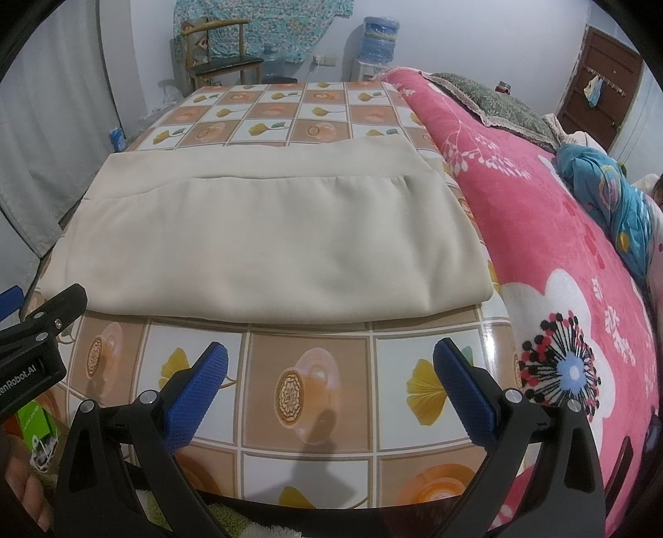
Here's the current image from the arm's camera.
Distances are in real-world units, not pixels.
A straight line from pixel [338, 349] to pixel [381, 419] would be 0.066m long.
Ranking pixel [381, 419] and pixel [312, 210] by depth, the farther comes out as pixel [312, 210].
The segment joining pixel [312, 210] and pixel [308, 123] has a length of 0.270m.
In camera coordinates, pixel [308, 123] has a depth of 0.399m.
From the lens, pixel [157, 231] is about 0.203m away.
